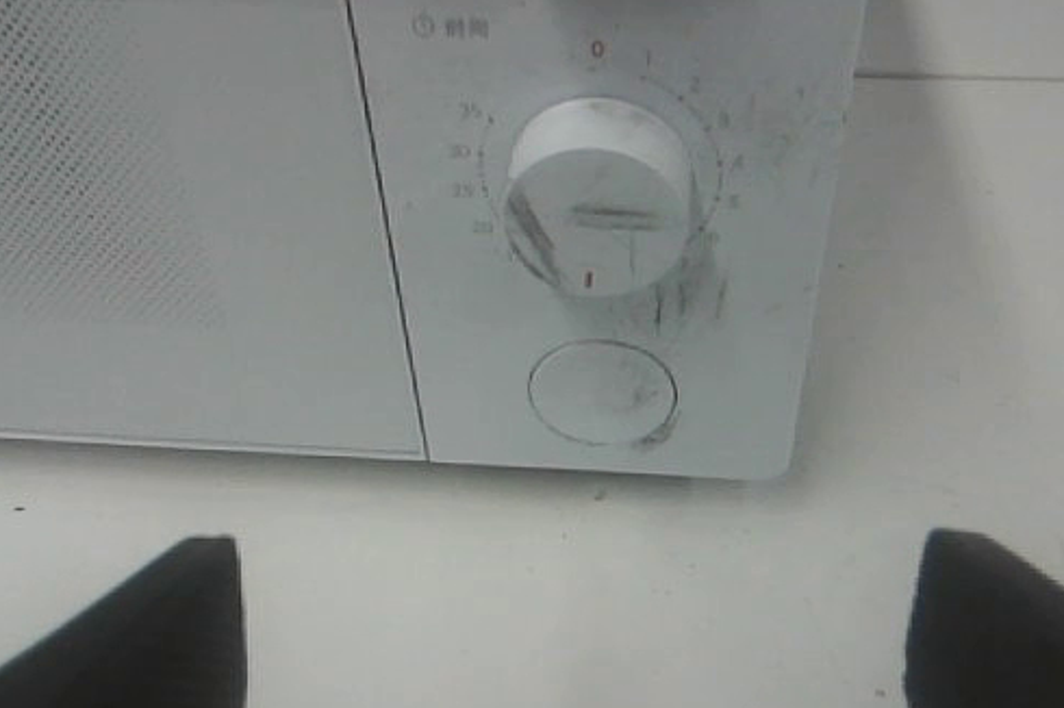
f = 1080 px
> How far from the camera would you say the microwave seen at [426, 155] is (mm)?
222 mm
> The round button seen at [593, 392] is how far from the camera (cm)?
26.2 cm
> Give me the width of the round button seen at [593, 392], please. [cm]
3.5 cm
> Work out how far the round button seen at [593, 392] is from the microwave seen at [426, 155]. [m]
0.074 m
